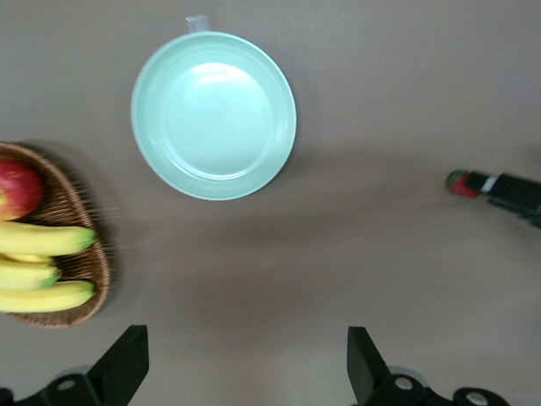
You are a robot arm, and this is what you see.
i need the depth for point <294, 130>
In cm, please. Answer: Close to 41.1 cm.
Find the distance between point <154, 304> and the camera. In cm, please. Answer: About 52.0 cm.
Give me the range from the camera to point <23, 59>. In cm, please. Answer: Roughly 41.6 cm from the viewpoint.
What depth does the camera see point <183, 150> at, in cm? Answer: Roughly 43.7 cm.
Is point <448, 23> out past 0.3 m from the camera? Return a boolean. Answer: true
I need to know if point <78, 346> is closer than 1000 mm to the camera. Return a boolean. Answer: true
